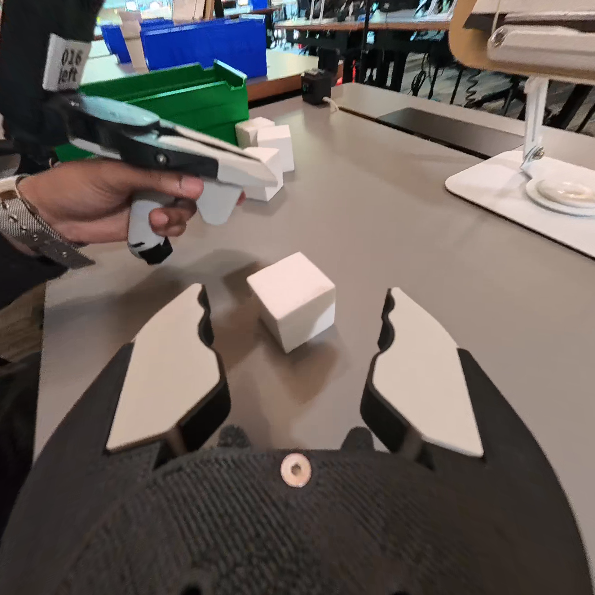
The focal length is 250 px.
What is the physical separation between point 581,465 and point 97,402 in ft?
0.774

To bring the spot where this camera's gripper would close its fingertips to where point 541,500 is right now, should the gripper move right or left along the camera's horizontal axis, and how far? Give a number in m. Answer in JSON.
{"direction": "right", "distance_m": 0.050}

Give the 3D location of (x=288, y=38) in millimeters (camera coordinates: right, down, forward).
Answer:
(-86, -2512, 2422)

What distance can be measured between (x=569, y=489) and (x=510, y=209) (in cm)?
27.1

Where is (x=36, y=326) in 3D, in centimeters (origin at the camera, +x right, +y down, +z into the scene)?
(-121.5, 13.6, 116.1)

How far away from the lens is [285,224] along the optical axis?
309mm

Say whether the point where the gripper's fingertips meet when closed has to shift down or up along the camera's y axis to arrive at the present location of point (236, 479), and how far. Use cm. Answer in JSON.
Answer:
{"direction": "down", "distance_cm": 4.3}

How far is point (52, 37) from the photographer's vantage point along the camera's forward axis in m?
0.140

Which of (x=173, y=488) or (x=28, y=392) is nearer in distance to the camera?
(x=173, y=488)

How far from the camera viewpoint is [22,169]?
25.56 inches

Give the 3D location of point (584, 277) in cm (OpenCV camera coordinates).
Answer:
(25.6, -1.8, 22.2)

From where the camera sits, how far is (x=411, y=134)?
467 mm

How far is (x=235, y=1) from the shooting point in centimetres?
366.4

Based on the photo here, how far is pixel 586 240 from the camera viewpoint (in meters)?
0.246

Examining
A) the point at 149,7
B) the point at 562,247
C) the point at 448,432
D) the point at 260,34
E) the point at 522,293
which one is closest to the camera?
the point at 448,432

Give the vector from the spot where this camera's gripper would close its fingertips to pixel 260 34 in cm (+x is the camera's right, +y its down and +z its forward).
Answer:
(-8.9, -62.6, 45.6)

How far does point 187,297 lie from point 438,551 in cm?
10.9

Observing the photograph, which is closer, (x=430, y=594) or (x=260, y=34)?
(x=430, y=594)

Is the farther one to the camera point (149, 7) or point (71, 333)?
point (149, 7)

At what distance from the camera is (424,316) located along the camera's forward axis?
0.103 meters

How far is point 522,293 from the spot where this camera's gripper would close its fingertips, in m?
0.209

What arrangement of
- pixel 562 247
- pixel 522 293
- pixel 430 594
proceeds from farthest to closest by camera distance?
1. pixel 562 247
2. pixel 522 293
3. pixel 430 594

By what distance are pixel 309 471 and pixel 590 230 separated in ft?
1.225

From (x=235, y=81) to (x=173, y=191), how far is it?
0.371 metres

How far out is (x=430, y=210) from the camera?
0.303m

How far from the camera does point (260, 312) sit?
20.4 centimetres

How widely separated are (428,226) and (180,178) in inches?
10.13
